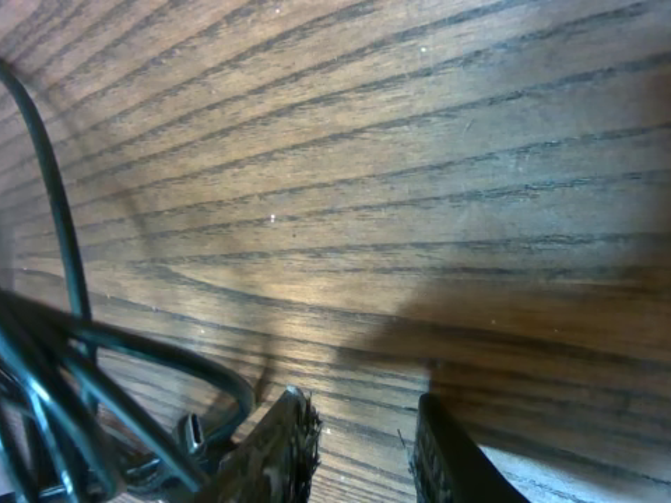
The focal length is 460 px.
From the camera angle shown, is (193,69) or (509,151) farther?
(193,69)

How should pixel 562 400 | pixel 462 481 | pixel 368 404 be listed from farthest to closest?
pixel 368 404 > pixel 562 400 > pixel 462 481

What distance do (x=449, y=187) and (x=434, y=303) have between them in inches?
0.94

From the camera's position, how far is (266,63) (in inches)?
3.83

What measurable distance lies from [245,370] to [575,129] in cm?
10.2

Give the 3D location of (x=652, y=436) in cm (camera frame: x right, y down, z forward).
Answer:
(5.4, 3.2, 7.3)

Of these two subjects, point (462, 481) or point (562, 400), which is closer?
point (462, 481)

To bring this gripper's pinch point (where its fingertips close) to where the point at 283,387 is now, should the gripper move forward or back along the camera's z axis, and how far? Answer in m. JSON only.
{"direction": "forward", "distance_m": 0.028}

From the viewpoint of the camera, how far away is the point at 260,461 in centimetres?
6.5

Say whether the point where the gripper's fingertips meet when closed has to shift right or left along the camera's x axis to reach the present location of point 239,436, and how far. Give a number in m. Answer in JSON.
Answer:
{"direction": "left", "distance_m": 0.035}

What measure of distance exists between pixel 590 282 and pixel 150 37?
0.113 m

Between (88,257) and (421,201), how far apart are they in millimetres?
124

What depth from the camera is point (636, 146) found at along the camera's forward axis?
2.52 inches

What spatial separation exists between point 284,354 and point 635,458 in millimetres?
79

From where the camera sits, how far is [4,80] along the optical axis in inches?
6.00

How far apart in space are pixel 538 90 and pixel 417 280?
0.041 metres

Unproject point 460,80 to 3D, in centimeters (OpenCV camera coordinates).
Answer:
(2.1, -2.9, 7.6)

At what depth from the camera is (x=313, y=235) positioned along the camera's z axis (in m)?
0.102

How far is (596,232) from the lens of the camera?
0.070 metres

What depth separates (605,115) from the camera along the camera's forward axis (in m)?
0.065

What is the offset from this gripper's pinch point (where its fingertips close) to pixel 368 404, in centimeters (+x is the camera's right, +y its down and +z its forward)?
(0.1, 0.2, 1.3)

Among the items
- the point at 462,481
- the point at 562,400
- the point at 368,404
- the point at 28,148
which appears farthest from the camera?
the point at 28,148

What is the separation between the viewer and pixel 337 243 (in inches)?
3.92

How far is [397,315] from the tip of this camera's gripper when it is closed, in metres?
0.022

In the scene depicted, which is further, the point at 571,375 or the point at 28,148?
the point at 28,148

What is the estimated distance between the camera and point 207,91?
0.109m

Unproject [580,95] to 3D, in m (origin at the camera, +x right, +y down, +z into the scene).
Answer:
(0.038, -0.024, 0.066)
